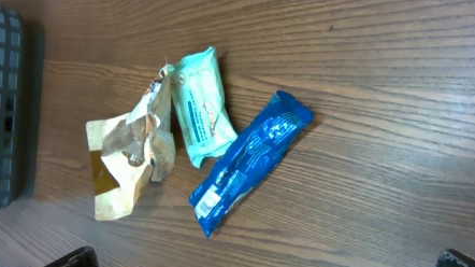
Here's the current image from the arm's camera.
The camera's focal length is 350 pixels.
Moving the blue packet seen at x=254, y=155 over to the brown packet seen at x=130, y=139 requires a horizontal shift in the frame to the left.
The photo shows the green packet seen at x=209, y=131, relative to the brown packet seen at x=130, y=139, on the right.
